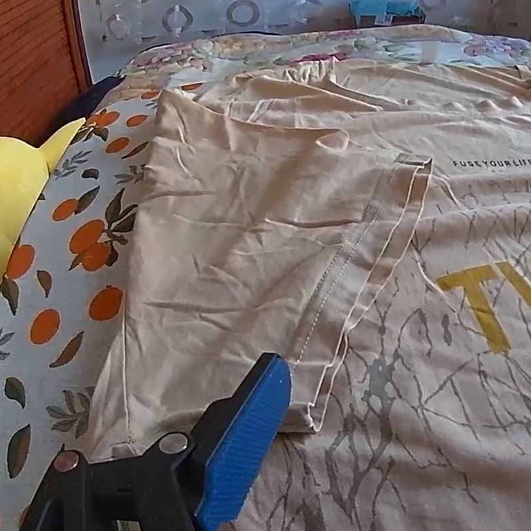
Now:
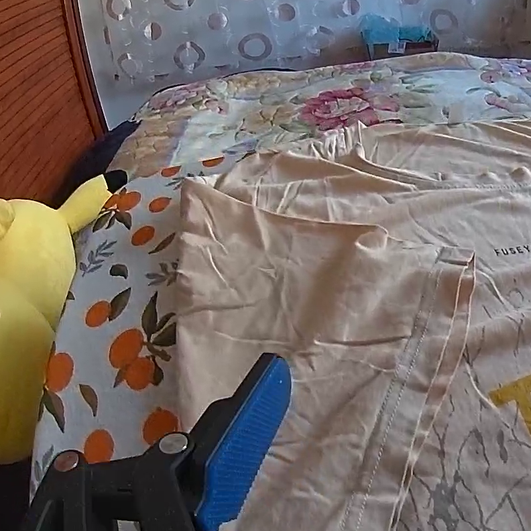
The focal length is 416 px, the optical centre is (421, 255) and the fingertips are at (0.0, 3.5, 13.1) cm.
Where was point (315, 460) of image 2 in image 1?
[249, 324]
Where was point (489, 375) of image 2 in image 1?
[438, 264]
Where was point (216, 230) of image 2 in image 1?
[187, 135]
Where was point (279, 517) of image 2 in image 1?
[206, 382]
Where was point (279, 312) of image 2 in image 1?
[236, 200]
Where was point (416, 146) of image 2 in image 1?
[387, 79]
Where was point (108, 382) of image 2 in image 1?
[64, 266]
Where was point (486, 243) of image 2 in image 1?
[445, 156]
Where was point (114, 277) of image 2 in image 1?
[86, 179]
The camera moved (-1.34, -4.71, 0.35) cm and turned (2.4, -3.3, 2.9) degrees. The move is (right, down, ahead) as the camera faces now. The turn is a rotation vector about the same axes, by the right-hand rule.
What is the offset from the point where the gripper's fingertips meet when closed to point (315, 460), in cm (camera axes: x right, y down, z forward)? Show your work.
Match in image 1: (249, 324)
Lens distortion: too large to triangulate
Estimated depth ≈ 15.5 cm
Right of the camera ≈ -4.5 cm
Down from the camera ≈ 8.6 cm
From the fingertips = (right, down, depth) − fingertips = (-4.5, 8.6, 15.5) − (0.0, 3.5, 13.1) = (-4.5, 5.1, 2.4) cm
Between the fingers? no
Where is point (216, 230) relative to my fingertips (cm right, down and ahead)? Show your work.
Match in image 1: (187, 135)
Lens distortion: too large to triangulate
Estimated depth ≈ 25.0 cm
Right of the camera ≈ -13.6 cm
Down from the camera ≈ -1.7 cm
From the fingertips = (right, down, depth) − fingertips = (-13.6, -1.7, 25.0) − (0.0, 3.5, 13.1) = (-13.6, -5.2, 11.9) cm
Between the fingers? no
